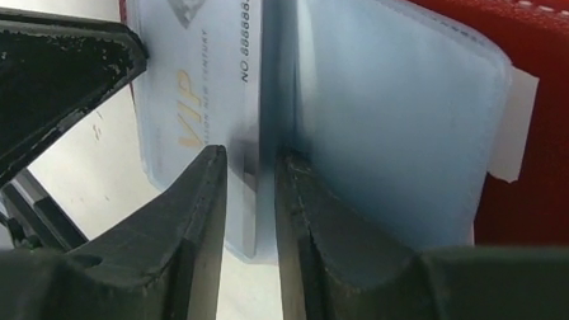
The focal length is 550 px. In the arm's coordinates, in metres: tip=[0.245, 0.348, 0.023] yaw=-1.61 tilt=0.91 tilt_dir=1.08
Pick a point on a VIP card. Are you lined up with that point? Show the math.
VIP card: at (203, 41)
Where the gripper would land if lowered straight down: (248, 159)
Error right in the image ≈ -0.017 m
Error up in the image ≈ 0.029 m
Image right, in the arm's axes = (cos(yaw), sin(yaw)) = (cos(-1.61), sin(-1.61)) = (-0.039, -0.999)
Image up, in the arm's axes = (-sin(yaw), cos(yaw)) = (0.999, -0.039)
Move = error right · image right + error up · image up = -0.017 · (-0.039, -0.999) + 0.029 · (0.999, -0.039) = (0.030, 0.016) m
Goal = tip + move = (0.245, 0.348) + (0.030, 0.016) = (0.275, 0.364) m
Distance to move = √(0.030² + 0.016²) = 0.034 m
Lined up (within 0.02 m)? 0.034 ≥ 0.02, so no
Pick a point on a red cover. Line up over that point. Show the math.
Red cover: at (564, 80)
Where the gripper would land if lowered straight down: (248, 159)
Error right in the image ≈ 0.066 m
Error up in the image ≈ 0.049 m
Image right, in the arm's axes = (cos(yaw), sin(yaw)) = (cos(-1.61), sin(-1.61)) = (-0.039, -0.999)
Image up, in the arm's axes = (-sin(yaw), cos(yaw)) = (0.999, -0.039)
Move = error right · image right + error up · image up = 0.066 · (-0.039, -0.999) + 0.049 · (0.999, -0.039) = (0.046, -0.068) m
Goal = tip + move = (0.245, 0.348) + (0.046, -0.068) = (0.291, 0.280) m
Distance to move = √(0.046² + (-0.068)²) = 0.082 m
Lined up before moving (within 0.02 m)? 0.082 ≥ 0.02, so no
